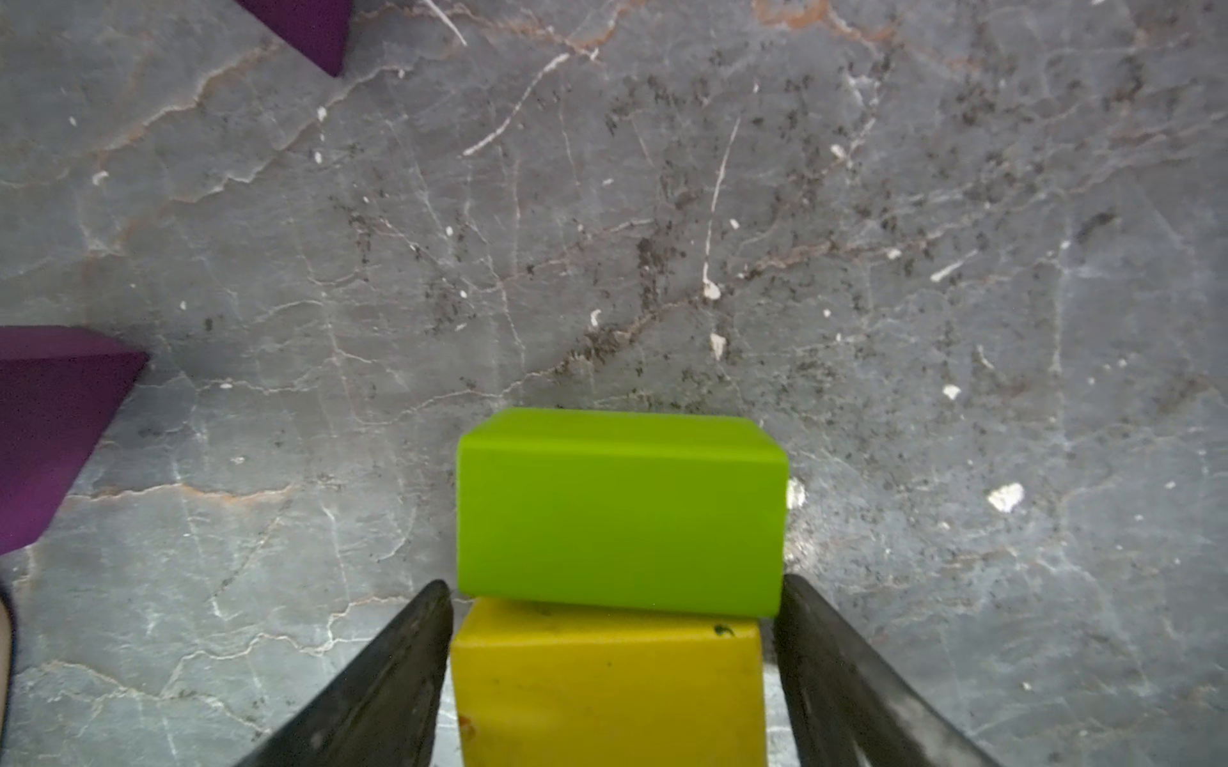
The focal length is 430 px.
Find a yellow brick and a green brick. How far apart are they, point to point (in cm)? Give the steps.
Yellow brick: pixel (608, 684), depth: about 7.4 cm
Green brick: pixel (621, 511), depth: about 7.4 cm
Gap in the image plane: about 2.8 cm
Depth gap = 7.4 - 7.4 = 0.0 cm
Distance = sqrt(gap in the image plane^2 + depth gap^2) = sqrt(2.8^2 + 0.0^2) = 2.8 cm
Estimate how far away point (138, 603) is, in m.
0.118
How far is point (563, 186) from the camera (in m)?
0.102
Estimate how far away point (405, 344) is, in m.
0.107
